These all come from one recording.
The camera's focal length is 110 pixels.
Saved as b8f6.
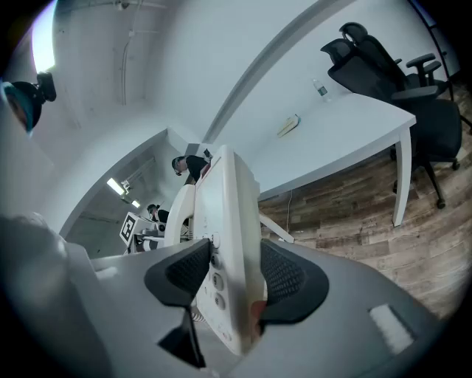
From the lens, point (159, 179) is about 4.36 m away.
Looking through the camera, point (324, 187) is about 1.03 m away.
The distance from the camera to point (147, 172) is 3.97 m.
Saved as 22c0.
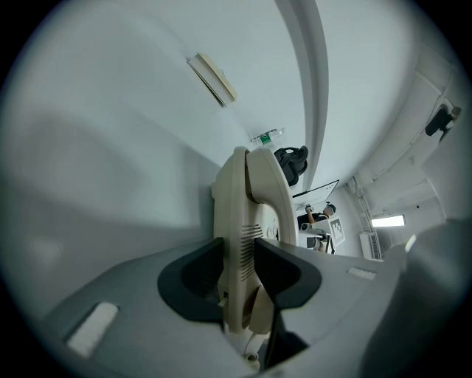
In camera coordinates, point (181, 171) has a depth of 0.13 m.
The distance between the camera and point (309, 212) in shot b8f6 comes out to 1.03 m.
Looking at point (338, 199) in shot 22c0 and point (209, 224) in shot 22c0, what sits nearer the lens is point (209, 224) in shot 22c0.
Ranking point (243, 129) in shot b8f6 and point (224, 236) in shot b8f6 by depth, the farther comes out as point (243, 129) in shot b8f6.
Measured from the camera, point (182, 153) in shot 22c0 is 0.14 m away.
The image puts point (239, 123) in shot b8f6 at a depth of 1.44 m.
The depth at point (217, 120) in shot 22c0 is 0.31 m.
